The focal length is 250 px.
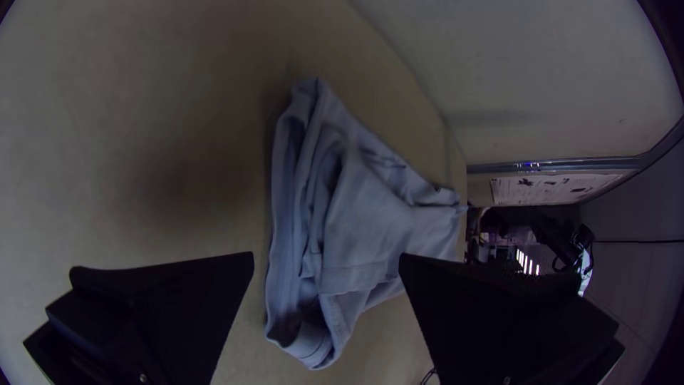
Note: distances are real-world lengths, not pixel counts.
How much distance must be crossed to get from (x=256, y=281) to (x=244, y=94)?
0.132 meters

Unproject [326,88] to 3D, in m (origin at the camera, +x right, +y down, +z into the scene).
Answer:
(0.000, -0.088, 0.190)

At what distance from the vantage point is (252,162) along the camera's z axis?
0.163 m

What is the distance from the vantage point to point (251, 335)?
0.510 ft

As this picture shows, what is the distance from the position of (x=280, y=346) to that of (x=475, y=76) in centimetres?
56.8

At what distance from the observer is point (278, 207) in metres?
0.175

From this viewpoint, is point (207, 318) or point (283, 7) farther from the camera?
point (283, 7)

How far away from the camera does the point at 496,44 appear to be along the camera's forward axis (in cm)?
30.0

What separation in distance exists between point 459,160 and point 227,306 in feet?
2.833

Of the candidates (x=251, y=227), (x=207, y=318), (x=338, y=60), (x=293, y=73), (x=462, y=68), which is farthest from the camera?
(x=462, y=68)

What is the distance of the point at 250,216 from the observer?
0.162 meters

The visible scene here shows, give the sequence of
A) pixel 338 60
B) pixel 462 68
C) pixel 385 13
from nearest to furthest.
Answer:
pixel 338 60, pixel 385 13, pixel 462 68

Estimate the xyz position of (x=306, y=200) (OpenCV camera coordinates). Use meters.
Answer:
(-0.015, 0.004, 0.176)

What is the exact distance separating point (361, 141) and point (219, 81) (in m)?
0.155

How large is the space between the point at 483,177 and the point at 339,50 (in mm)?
1179

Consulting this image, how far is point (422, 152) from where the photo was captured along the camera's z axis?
44.9cm

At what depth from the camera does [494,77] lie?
39.4cm

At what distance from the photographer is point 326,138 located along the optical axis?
18.3cm

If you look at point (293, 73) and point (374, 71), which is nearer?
point (293, 73)

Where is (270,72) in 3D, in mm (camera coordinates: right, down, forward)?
(-44, -97, 173)

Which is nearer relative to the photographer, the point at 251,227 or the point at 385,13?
the point at 251,227

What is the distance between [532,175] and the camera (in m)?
0.924

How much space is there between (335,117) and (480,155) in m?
0.894
